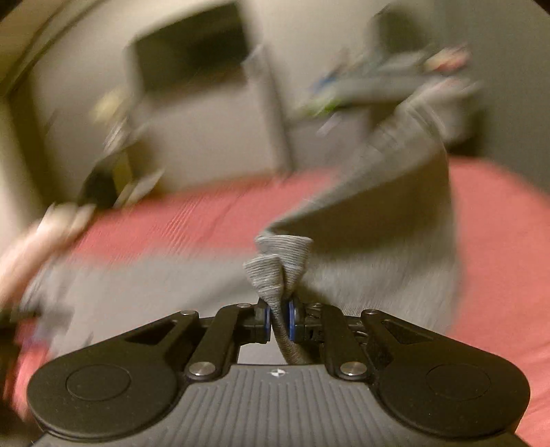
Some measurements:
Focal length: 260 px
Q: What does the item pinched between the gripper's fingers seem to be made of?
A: It seems to be made of soft fabric.
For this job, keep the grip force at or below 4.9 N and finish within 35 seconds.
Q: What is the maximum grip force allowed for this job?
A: 4.9 N
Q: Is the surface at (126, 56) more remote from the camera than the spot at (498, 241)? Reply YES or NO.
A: YES
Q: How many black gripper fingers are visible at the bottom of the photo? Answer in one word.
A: Two
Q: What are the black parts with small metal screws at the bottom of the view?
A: The gripper's fingers
